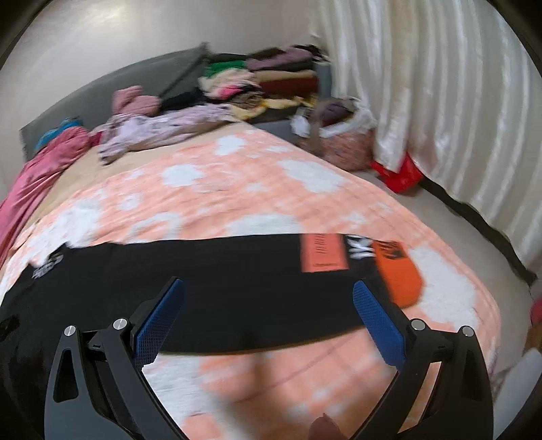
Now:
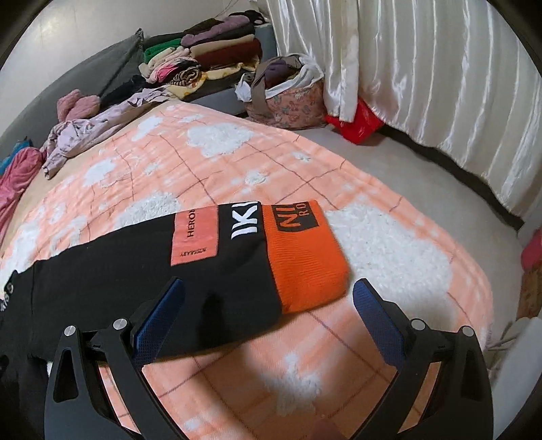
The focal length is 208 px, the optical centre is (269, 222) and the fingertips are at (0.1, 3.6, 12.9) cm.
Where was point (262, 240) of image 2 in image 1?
[374, 262]
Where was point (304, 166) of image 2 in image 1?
[389, 215]
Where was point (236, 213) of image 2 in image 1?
[351, 241]
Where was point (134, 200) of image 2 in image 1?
[245, 213]
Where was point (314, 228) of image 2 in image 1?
[403, 259]
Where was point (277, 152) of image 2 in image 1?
[369, 200]
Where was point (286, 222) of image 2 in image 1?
[387, 252]
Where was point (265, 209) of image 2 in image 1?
[374, 242]
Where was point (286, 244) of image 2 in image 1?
[390, 266]
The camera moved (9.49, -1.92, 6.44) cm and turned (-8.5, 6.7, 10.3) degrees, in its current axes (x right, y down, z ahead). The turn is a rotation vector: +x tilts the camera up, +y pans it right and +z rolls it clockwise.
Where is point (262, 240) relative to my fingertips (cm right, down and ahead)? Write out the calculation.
In image 1: (374, 262)
Lens distortion: too large to triangulate
Depth by eye: about 14.1 cm
Right of the camera = (x - centre x) * depth / focal length = (262 - 269) * 14.1 / 208 = -0.5 cm
Down from the camera = (y - centre y) * depth / focal length = (240 - 222) * 14.1 / 208 = 1.2 cm
From the fingertips = (right, down, depth) - fingertips = (-0.5, 1.2, 14.1) - (0.1, 3.6, 12.9) = (-0.6, -2.4, 1.2) cm
Would closing now pinch that exact spot? no
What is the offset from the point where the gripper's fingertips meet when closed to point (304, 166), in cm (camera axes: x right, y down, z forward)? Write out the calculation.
In image 1: (389, 215)
Lens distortion: too large to triangulate
Depth by eye: about 21.0 cm
Right of the camera: about 3.6 cm
Down from the camera: about -5.9 cm
From the fingertips = (right, down, depth) - fingertips = (3.6, -5.9, 21.0) - (0.1, 3.6, 12.9) = (3.5, -9.5, 8.1) cm
Would closing now pinch that exact spot? no
